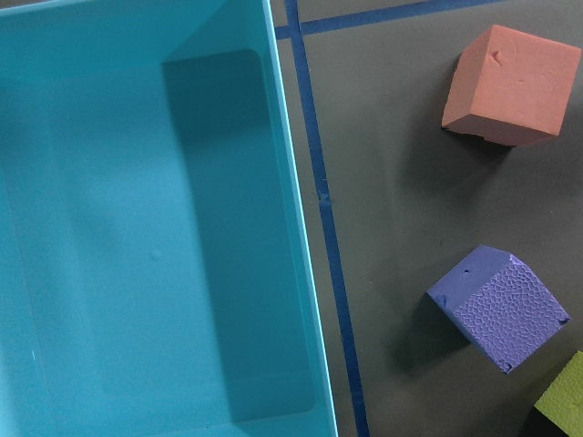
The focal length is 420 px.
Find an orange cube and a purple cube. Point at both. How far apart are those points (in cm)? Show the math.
Orange cube: pixel (515, 76), depth ≈ 28.2 cm
Purple cube: pixel (490, 295), depth ≈ 29.3 cm
Offset across the image ≈ 14.8 cm
Depth offset = 29.3 - 28.2 = 1.1 cm
Distance = √(offset across the image² + depth offset²) = √(14.8² + 1.1²) = 14.8 cm
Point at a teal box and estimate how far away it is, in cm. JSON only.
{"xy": [158, 309], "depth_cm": 34.8}
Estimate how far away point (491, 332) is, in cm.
29.4
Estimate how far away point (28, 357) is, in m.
0.34
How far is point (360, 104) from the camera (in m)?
0.34
